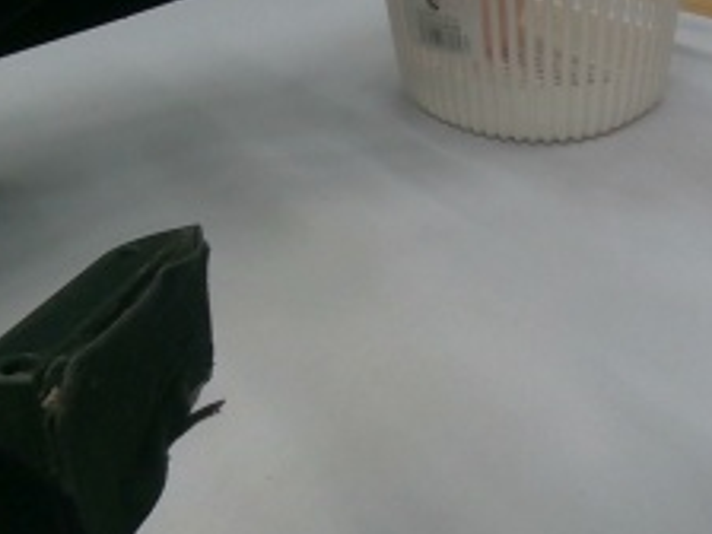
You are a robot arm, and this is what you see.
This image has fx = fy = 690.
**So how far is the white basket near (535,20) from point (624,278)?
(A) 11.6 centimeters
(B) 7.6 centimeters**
(A) 11.6 centimeters

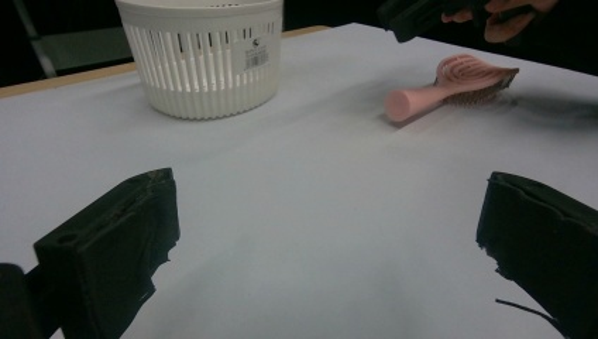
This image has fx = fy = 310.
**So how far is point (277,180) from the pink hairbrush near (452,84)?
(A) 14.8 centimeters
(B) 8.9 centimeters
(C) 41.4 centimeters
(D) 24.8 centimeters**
(D) 24.8 centimeters

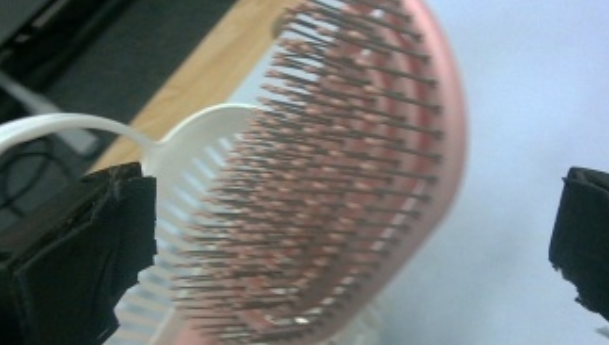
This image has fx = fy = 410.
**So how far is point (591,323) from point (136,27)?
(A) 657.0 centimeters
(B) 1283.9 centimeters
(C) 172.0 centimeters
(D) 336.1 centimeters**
(C) 172.0 centimeters

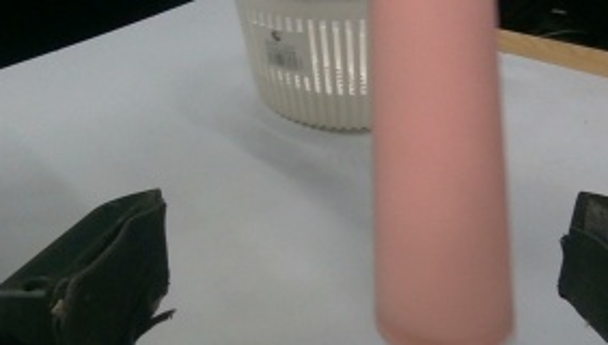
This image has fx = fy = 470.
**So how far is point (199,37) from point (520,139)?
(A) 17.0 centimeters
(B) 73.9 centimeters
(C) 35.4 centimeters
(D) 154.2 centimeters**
(C) 35.4 centimeters

